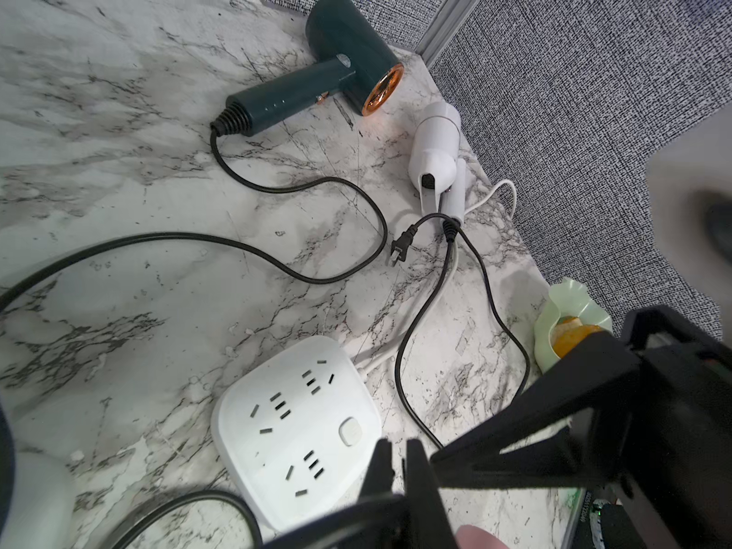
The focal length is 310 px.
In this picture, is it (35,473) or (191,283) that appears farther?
(191,283)

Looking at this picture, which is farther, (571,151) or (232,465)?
(571,151)

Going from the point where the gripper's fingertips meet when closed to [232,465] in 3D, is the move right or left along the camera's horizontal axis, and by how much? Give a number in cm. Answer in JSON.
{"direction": "left", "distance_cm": 8.2}

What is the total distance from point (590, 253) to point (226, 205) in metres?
0.588

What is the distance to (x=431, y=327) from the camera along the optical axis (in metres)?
0.338

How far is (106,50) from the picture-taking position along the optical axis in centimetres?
26.0

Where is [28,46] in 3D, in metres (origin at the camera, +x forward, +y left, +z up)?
(0.231, 0.226, 0.144)

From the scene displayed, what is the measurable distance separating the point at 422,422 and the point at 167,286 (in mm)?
227

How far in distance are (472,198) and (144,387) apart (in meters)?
0.469

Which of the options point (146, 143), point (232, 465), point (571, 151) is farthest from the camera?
point (571, 151)

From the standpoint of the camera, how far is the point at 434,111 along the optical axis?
0.416 m

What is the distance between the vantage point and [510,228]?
0.531 metres

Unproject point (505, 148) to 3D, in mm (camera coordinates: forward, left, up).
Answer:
(583, -275, 230)

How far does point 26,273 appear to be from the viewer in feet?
0.609

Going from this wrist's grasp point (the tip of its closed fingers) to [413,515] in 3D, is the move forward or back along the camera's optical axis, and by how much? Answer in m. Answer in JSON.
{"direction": "back", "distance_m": 0.032}

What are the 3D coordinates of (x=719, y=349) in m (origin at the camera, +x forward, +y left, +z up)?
(0.073, -0.093, -0.018)

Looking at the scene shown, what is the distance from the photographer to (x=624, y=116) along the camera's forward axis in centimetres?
44.8

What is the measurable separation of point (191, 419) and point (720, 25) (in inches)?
27.48

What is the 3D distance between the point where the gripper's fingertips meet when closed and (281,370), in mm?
131

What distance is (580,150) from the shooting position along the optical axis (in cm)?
50.0

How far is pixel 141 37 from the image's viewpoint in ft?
0.922

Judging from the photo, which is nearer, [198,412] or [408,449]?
[408,449]

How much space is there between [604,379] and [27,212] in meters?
0.294

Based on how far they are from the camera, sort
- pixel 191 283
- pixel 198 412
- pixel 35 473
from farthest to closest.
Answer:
pixel 191 283 > pixel 198 412 > pixel 35 473

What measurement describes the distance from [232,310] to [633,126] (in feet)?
1.975

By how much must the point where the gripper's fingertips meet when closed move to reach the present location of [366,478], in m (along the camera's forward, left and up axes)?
(-0.018, 0.008, 0.004)

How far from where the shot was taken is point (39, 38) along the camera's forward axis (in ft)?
0.775
